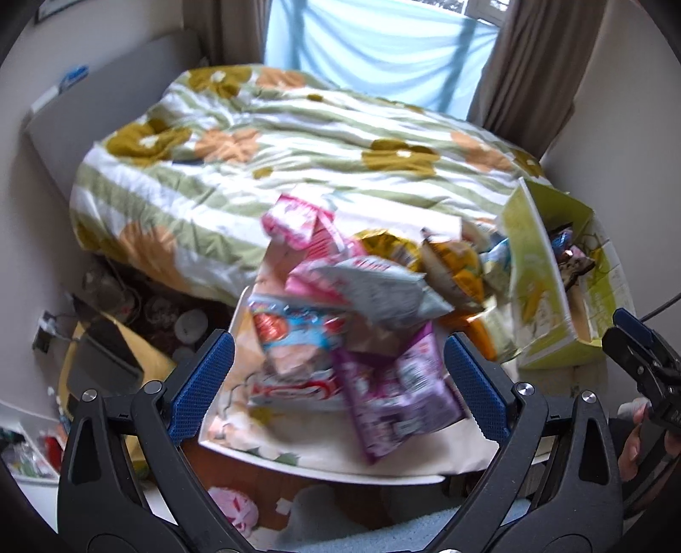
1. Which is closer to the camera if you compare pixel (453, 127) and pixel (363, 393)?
pixel (363, 393)
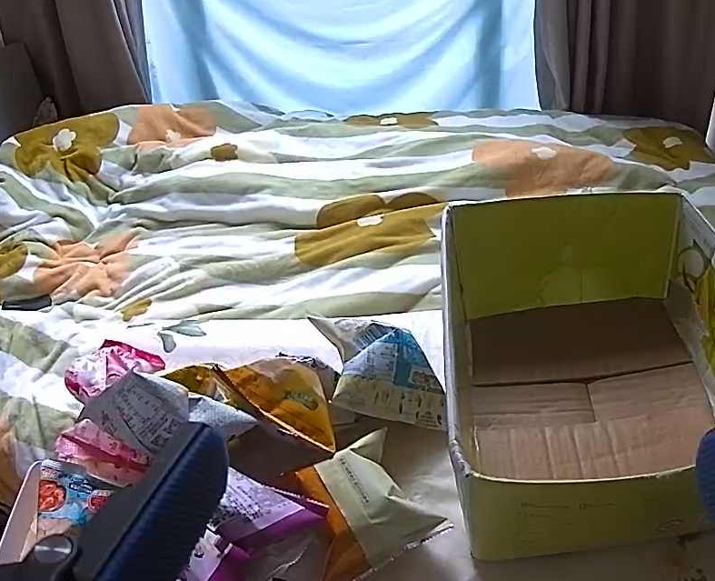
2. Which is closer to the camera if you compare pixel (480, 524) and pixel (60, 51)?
pixel (480, 524)
